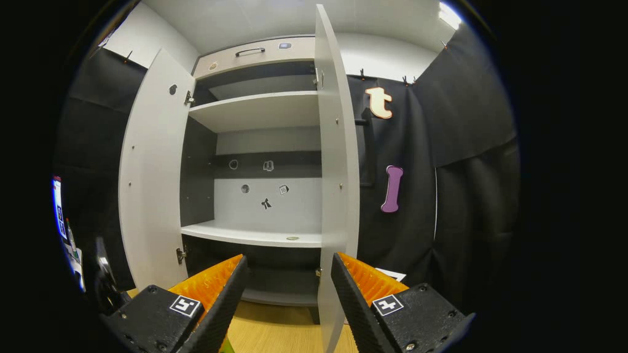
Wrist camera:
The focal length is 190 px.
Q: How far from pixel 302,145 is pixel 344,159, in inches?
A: That's roughly 21.4 inches.
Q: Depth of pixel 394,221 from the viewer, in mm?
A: Maybe 980 millimeters.
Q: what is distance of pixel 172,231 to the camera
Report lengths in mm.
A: Somewhere near 414 millimeters.
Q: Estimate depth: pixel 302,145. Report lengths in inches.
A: Approximately 29.6 inches.
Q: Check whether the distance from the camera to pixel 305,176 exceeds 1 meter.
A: No.
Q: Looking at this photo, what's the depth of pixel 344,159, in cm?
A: The camera is 23.0 centimeters from pixel 344,159.
